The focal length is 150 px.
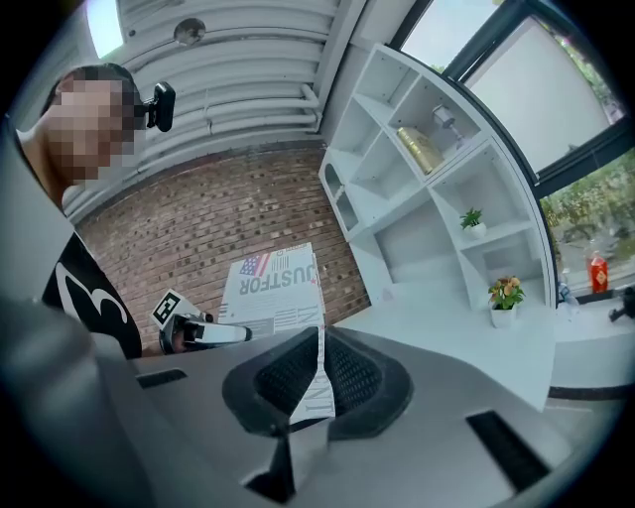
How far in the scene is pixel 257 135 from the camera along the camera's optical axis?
1195 mm

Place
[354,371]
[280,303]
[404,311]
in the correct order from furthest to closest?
[404,311], [280,303], [354,371]

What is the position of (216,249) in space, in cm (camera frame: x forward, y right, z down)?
(98.5, -74.7, -2.3)

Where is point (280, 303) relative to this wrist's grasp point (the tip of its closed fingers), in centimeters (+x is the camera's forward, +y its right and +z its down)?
(9.7, -4.7, 1.9)

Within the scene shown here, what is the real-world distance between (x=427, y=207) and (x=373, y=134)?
24.13 inches

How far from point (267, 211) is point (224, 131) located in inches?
34.46

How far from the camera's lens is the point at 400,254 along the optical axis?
1.048m

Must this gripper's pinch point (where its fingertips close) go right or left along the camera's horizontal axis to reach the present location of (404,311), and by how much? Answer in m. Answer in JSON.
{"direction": "right", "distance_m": 0.492}

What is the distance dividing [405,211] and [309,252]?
0.747m

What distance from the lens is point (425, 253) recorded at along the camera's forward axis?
0.849 m

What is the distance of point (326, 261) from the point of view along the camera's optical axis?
1.172 meters

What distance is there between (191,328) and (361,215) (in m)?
0.886

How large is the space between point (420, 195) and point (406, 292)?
2.392ft

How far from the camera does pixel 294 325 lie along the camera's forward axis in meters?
0.182

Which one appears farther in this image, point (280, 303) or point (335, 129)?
point (335, 129)

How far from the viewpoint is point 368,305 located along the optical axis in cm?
115.7

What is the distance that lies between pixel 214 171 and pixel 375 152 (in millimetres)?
1349

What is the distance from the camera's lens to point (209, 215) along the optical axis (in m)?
1.025

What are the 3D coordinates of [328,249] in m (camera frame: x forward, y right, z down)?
(1.200, 0.085, -0.025)

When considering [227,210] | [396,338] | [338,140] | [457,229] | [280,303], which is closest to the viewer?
[280,303]

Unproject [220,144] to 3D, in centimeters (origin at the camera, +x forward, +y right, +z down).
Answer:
(112.9, -95.5, -106.2)

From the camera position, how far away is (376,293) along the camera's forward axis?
1.047 meters

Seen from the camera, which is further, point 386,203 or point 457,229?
point 386,203

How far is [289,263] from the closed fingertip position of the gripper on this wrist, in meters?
0.147

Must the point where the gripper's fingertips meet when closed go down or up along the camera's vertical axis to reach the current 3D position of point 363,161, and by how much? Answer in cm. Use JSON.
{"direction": "up", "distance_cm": 54.8}

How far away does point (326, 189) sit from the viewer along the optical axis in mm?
1153

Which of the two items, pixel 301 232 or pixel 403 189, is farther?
pixel 301 232
